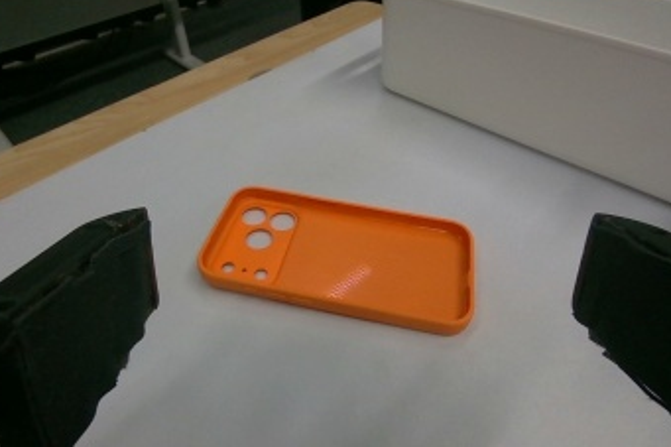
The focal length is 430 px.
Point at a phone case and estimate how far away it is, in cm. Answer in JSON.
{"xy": [341, 256], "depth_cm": 25.5}
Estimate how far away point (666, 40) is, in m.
0.299
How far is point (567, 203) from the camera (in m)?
0.287
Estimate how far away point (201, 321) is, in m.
0.228
